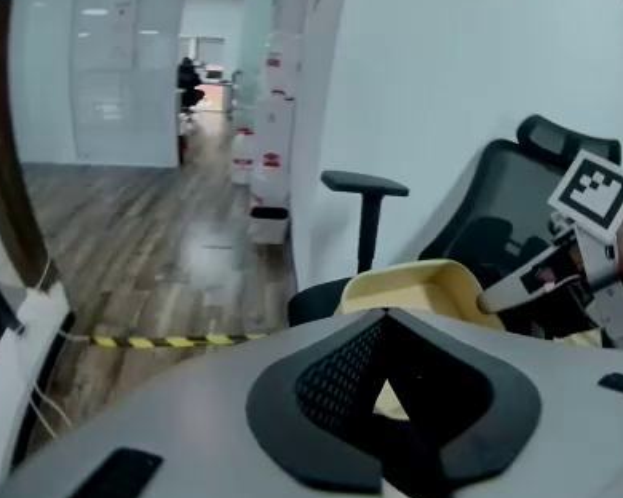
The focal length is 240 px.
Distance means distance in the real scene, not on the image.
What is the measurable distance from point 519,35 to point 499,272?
32.41 inches

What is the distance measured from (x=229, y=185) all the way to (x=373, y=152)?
1.86 meters

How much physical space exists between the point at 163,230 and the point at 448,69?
71.62 inches

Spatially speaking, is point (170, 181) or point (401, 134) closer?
point (401, 134)

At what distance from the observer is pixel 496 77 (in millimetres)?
506

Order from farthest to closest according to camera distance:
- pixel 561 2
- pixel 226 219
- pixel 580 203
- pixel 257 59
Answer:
pixel 257 59, pixel 226 219, pixel 561 2, pixel 580 203

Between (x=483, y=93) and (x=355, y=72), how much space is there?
1.504 feet

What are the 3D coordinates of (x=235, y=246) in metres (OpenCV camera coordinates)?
(-0.481, -0.007, 1.596)

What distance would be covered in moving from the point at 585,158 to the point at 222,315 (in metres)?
1.31

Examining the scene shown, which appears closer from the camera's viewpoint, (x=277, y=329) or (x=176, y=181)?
(x=277, y=329)

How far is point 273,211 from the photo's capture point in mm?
1590

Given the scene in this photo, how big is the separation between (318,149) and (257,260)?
97.7 centimetres

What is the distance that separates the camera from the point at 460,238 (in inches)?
26.00

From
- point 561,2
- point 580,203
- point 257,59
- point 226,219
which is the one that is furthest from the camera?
point 257,59

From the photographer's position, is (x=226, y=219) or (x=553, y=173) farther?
(x=226, y=219)

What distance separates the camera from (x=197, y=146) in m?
3.04

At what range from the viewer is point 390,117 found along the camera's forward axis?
0.59 meters

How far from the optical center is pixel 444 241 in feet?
2.28

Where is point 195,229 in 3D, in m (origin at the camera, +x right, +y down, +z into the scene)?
(-0.792, -0.112, 1.675)

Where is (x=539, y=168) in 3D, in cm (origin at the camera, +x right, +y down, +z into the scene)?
(70.9, -22.6, 51.3)

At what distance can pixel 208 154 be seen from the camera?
2.83 m

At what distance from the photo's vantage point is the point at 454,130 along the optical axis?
62.5 centimetres

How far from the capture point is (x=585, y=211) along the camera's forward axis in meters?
0.12
